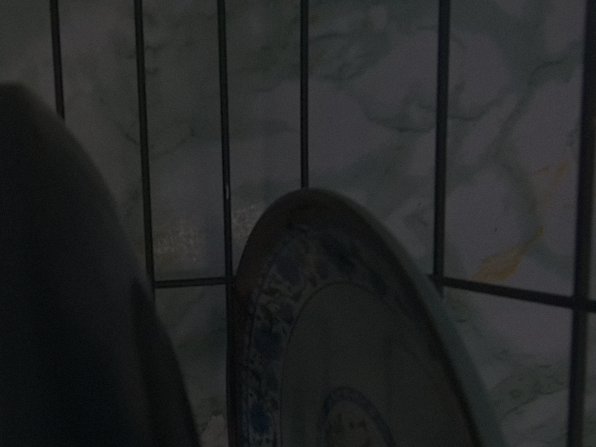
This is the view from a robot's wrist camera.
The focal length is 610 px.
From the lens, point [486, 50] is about 262 mm away.
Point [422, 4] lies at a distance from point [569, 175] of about 88 mm.
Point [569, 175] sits 275 mm from the camera.
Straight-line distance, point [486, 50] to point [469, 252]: 72 mm.
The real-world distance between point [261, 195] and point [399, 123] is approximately 59 mm.
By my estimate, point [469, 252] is 261 mm from the camera.
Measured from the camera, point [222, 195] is 226 mm away.
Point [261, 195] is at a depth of 232 mm.
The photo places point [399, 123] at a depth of 250 mm.
